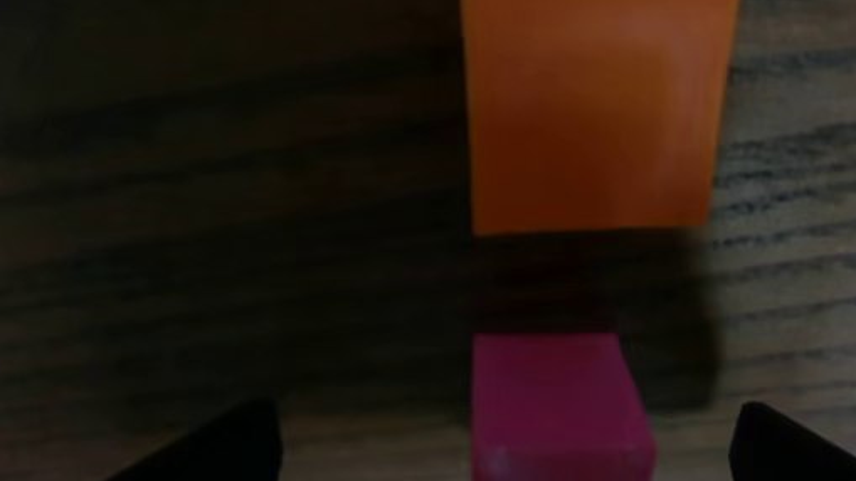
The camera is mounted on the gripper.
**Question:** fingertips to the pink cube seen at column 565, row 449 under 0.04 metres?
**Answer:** yes

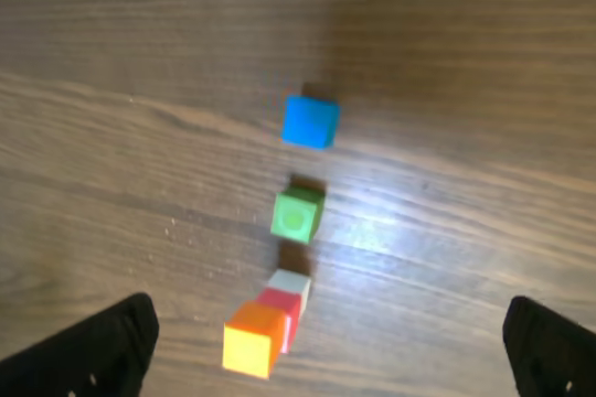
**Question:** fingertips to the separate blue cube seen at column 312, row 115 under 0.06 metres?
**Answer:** no

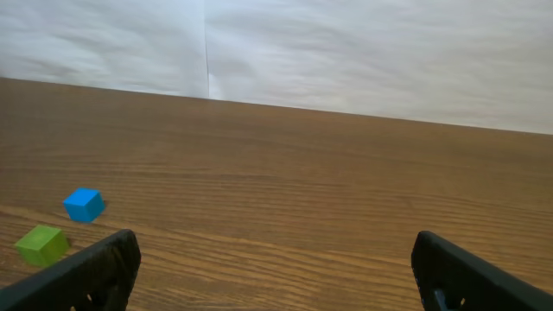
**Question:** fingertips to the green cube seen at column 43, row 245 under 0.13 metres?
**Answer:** no

